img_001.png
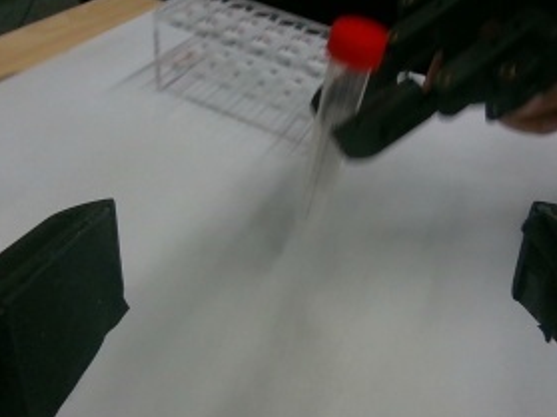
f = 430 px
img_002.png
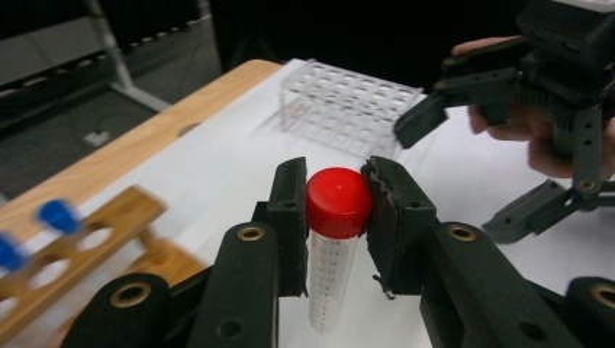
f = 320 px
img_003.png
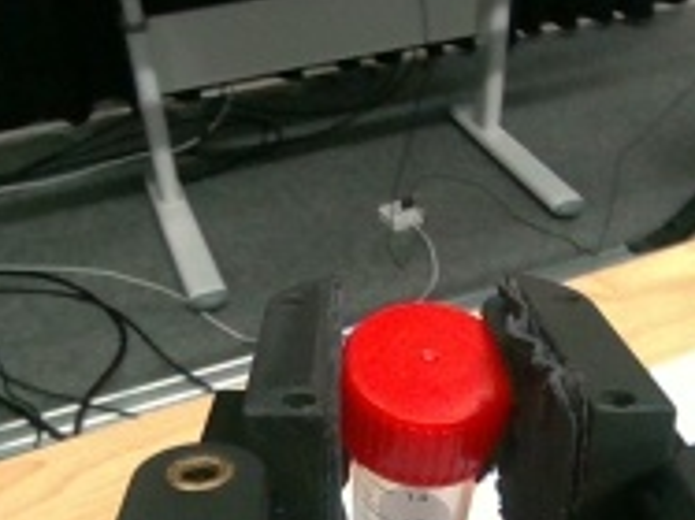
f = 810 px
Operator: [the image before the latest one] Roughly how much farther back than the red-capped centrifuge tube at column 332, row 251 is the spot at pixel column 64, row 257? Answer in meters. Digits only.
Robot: 0.097
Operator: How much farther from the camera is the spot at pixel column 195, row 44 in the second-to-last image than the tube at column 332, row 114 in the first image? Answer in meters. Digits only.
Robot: 1.952
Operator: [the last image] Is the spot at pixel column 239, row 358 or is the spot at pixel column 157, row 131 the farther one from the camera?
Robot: spot at pixel column 157, row 131
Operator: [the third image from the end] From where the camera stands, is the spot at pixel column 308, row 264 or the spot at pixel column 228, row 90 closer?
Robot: spot at pixel column 308, row 264
